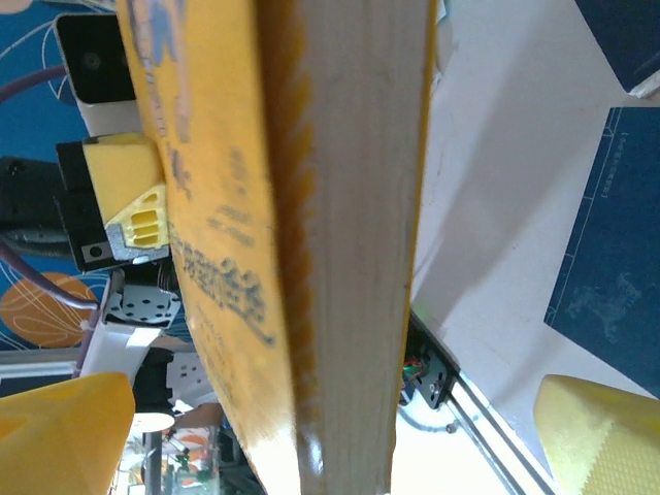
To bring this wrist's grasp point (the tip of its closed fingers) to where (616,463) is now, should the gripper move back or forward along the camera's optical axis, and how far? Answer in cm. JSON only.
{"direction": "back", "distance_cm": 2.5}

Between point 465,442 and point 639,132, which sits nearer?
point 639,132

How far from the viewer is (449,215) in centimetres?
50.6

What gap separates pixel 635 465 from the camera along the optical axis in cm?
6.5

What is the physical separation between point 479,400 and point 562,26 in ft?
1.241

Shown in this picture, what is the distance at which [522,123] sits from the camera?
398mm

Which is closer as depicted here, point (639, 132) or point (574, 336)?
point (639, 132)

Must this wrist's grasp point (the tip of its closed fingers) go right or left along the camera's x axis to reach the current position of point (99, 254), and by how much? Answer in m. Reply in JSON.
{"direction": "left", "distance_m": 0.123}

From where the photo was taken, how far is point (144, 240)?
183 mm

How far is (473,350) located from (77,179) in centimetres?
41.4

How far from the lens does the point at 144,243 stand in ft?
0.608

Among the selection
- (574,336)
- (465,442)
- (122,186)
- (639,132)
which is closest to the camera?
(122,186)

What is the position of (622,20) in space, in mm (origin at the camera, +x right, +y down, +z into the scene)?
(217, -168, 297)

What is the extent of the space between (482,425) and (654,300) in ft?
0.786

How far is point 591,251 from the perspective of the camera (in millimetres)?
315

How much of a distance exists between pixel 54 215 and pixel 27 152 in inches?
18.31

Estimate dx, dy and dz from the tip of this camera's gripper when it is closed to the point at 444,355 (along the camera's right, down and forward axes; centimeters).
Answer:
(14.6, 10.2, 41.4)

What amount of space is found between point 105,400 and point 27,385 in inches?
36.57

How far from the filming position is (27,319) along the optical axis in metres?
0.719

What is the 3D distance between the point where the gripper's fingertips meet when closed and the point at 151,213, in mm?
112

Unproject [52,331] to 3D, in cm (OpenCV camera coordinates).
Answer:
(-51.0, 15.5, 74.1)

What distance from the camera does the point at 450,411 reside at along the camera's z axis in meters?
0.495

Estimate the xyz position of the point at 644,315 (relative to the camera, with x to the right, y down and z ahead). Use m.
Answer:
(0.216, 0.046, 0.275)

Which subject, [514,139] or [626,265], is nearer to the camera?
[626,265]

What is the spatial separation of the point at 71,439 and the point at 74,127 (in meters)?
0.674

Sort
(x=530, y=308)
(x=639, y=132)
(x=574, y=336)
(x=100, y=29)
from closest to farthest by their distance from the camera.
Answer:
(x=100, y=29)
(x=639, y=132)
(x=574, y=336)
(x=530, y=308)

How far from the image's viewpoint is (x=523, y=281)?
39.1cm
